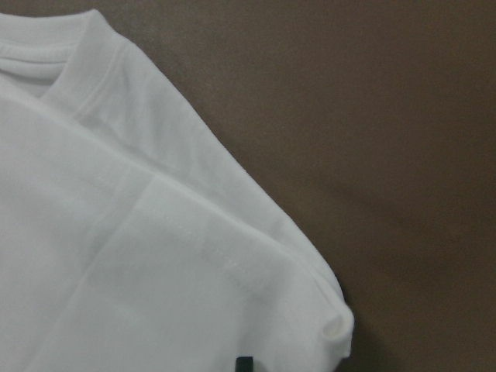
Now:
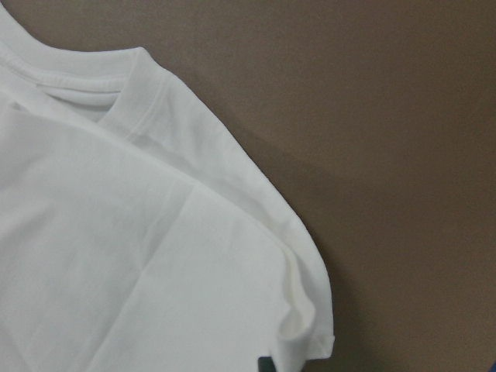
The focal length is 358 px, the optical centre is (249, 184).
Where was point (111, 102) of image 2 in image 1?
[57, 74]
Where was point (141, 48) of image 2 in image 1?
[95, 11]
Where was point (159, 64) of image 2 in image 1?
[116, 31]
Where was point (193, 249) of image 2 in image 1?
[145, 250]
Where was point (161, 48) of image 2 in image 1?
[120, 13]
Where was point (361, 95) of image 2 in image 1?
[352, 70]
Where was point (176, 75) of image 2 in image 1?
[135, 44]
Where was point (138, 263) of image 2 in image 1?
[78, 267]
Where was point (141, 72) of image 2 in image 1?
[94, 39]
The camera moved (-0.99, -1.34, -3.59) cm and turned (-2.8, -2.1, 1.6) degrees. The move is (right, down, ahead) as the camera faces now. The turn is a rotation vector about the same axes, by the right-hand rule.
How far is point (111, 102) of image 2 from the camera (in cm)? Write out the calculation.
In image 1: (57, 74)
Lens distortion: small
With the camera's turn undone = (57, 74) rotated by (2.8, 2.1, -1.6) degrees = (68, 62)
Shift in x = 68 − 111 = -43 px
Pixels from centre = 68 − 249 = -181 px
Depth = (focal length × move right − pixels from centre × move ahead) ÷ shift = (358 × (-0.99) − (-181) × (-3.59)) ÷ (-43) = (-354.42 − 649.79) ÷ (-43) = -1004.21 ÷ (-43) = 23.4 cm
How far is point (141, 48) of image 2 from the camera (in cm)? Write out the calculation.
In image 1: (95, 11)
Lens distortion: small
With the camera's turn undone = (95, 11) rotated by (2.8, 2.1, -1.6) degrees = (102, -4)
Shift in y = -4 − 48 = -52 px
Pixels from centre = -4 − 184 = -188 px
Depth = (focal length × move down − pixels from centre × move ahead) ÷ shift = (358 × (-1.34) − (-188) × (-3.59)) ÷ (-52) = (-479.72 − 674.92) ÷ (-52) = -1154.64 ÷ (-52) = 22.2 cm
